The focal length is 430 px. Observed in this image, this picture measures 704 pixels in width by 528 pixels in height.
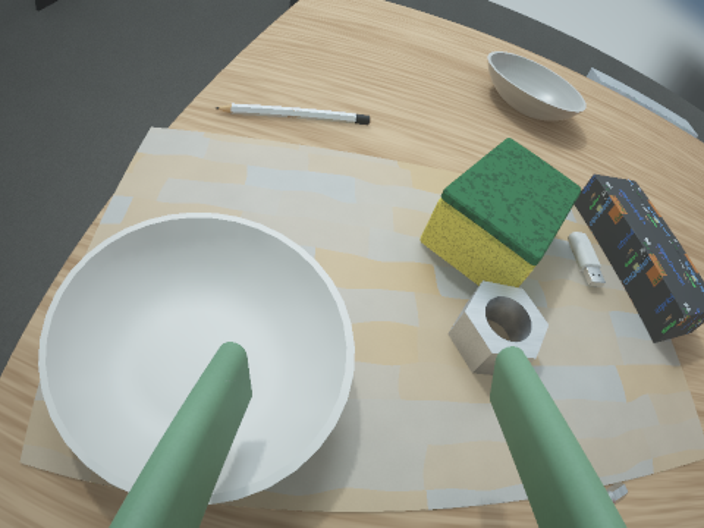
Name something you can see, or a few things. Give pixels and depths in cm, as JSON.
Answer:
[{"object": "nut", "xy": [506, 316], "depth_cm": 20.1}, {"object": "box", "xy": [646, 257], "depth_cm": 22.9}, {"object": "plug", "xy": [585, 258], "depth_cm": 24.2}, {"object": "sponge", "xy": [500, 216], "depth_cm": 19.8}, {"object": "pencil", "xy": [295, 113], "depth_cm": 27.8}, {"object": "bowl", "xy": [169, 330], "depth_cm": 16.5}]

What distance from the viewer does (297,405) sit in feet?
0.497

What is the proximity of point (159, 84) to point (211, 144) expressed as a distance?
1586 millimetres

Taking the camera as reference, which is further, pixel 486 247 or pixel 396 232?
pixel 396 232

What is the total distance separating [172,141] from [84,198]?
1.096 metres

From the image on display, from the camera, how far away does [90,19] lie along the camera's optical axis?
6.017 ft

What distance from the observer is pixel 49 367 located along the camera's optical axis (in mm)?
122

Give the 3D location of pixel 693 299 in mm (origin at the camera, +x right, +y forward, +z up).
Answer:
(212, 210, -23)

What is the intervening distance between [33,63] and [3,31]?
0.678 m

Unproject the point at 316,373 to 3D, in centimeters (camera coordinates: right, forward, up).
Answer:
(-1.4, 15.8, -4.1)

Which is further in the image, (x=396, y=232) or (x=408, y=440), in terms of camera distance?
(x=396, y=232)

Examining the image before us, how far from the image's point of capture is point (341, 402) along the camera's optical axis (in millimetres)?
139

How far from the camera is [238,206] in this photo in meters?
0.221

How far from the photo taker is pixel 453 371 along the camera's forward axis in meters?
0.186

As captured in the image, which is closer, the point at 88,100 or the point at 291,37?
the point at 291,37

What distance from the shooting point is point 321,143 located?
27.1 centimetres

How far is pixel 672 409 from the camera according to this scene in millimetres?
193

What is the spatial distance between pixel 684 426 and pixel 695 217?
27.4 cm
